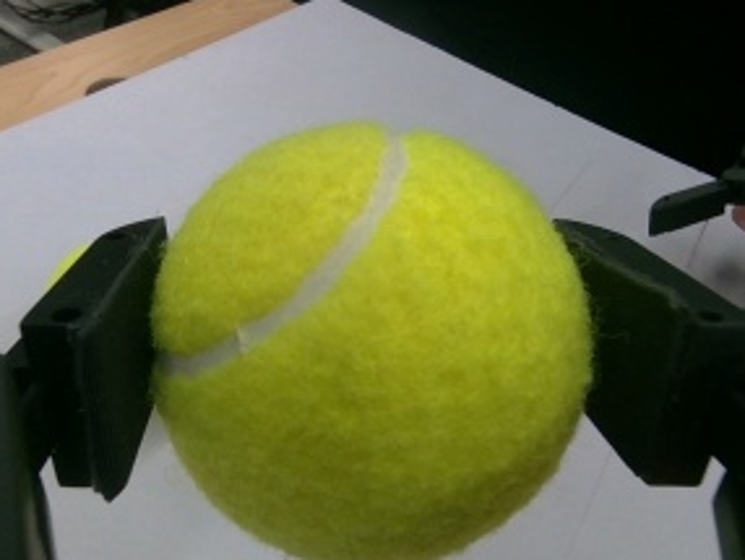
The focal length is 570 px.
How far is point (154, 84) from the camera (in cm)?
42.1
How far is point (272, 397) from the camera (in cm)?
7.5
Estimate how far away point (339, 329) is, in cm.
7.1
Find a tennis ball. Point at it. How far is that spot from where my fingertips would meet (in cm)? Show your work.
Where the fingertips would meet: pixel (345, 283), depth ~ 10.8 cm
Tennis ball: pixel (371, 308), depth ~ 7.1 cm
Forward = object depth - fingertip depth = 7.1 - 10.8 = -3.7 cm
Right of the fingertips ~ 0.2 cm
Down from the fingertips ~ 0.5 cm
Straight-line distance = sqrt(forward**2 + right**2 + down**2) = sqrt((-3.7)**2 + 0.2**2 + 0.5**2) = 3.7 cm
